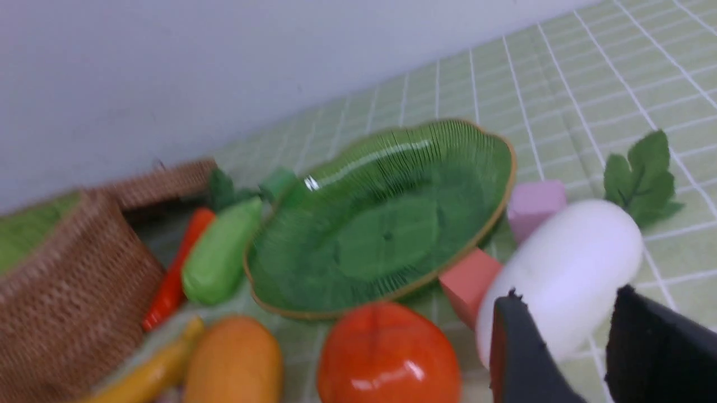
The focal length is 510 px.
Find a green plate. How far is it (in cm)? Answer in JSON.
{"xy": [392, 210], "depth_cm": 48.6}
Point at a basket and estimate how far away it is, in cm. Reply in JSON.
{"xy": [78, 289], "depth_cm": 44.9}
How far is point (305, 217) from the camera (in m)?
0.506
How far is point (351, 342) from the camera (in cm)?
28.7
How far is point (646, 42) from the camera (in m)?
0.537
